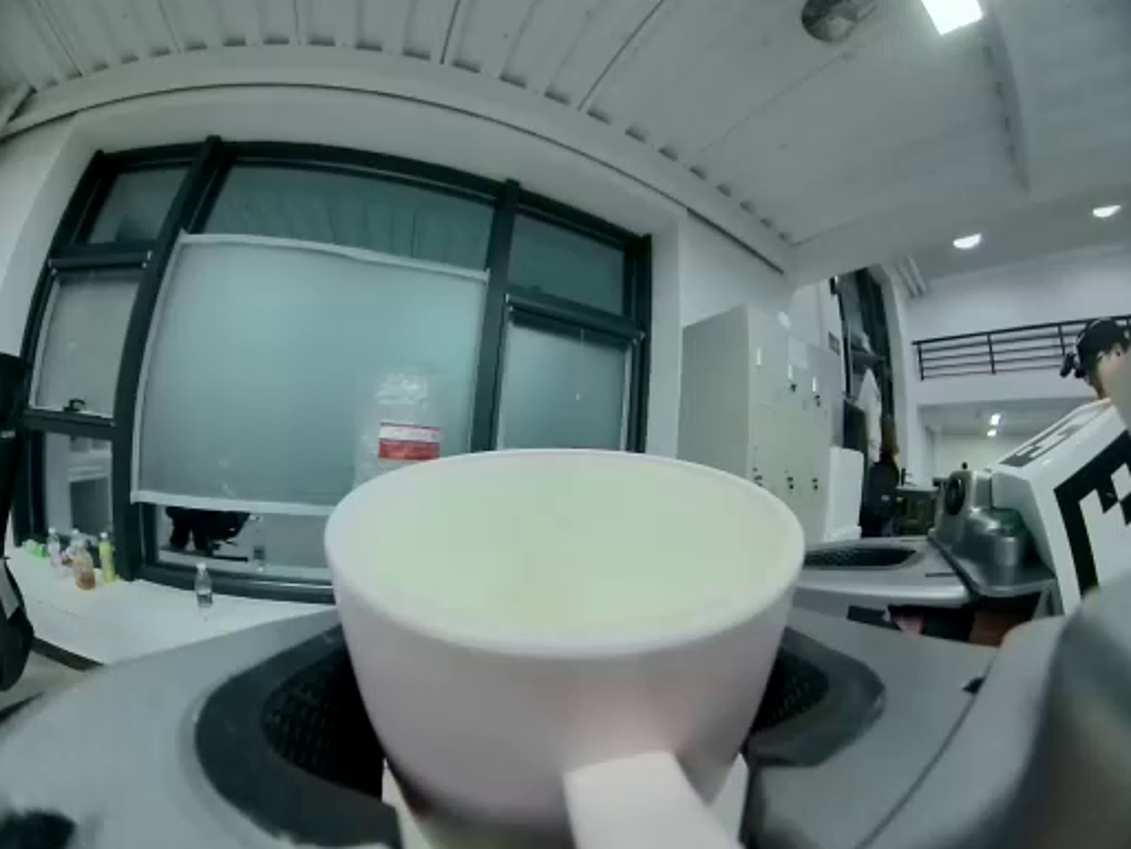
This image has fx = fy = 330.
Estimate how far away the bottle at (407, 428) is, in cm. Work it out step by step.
Real size ~ 23.1 cm
Opposite edges: (359, 424), (441, 431)
Apparent size = sqrt((441 - 359)**2 + (431 - 424)**2) = 82 px
Distance = focal length * real size / apparent size = 330 * 23.1 / 82 = 93.0 cm
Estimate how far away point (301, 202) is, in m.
1.199
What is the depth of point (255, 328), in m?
1.115
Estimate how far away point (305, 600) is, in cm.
121.3
